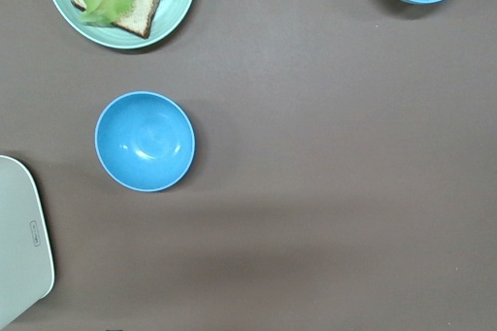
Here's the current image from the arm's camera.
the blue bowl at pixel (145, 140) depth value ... 55 cm
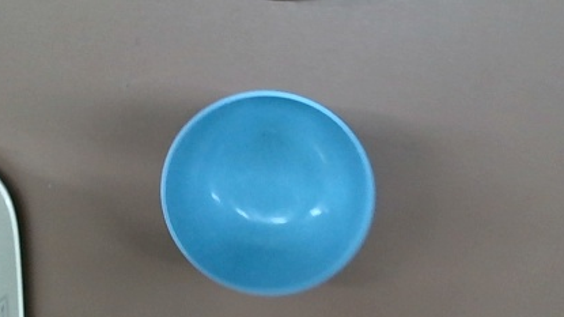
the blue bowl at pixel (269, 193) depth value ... 38 cm
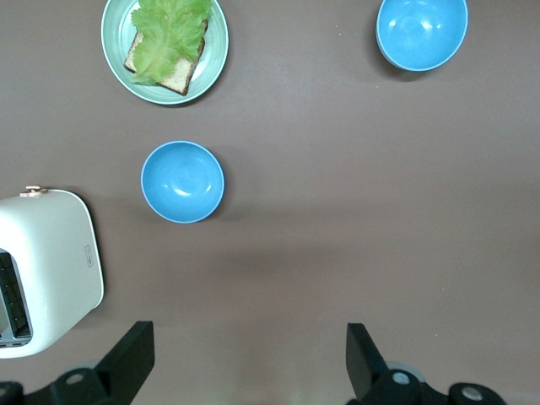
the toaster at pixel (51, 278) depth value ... 47 cm
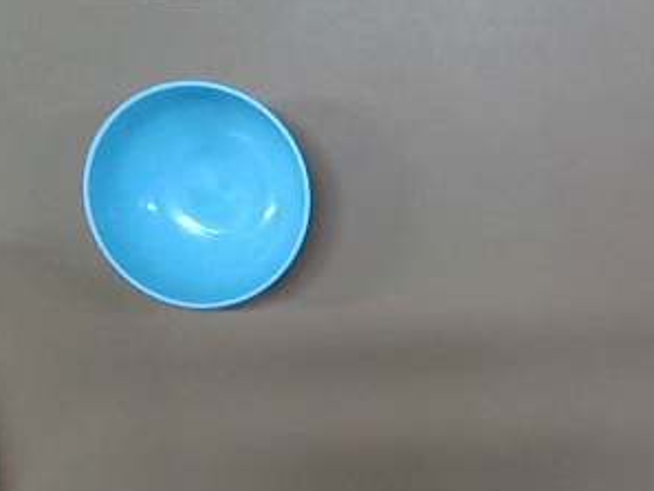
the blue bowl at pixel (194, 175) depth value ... 55 cm
